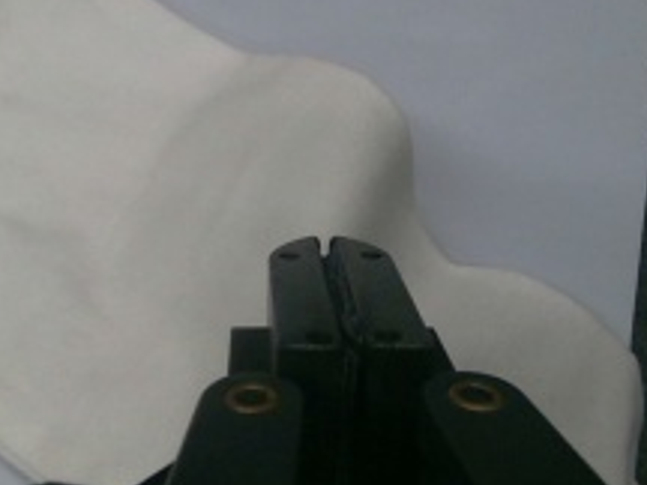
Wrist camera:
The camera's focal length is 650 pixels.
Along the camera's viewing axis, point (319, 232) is 5.4 inches out.
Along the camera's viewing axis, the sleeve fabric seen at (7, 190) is 6.0 inches out.
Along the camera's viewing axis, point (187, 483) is 2.3 inches out.
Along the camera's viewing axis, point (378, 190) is 5.9 inches out.
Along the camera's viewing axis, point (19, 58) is 6.6 inches out.
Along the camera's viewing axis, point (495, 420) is 2.8 inches out.
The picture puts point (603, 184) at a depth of 6.5 inches.
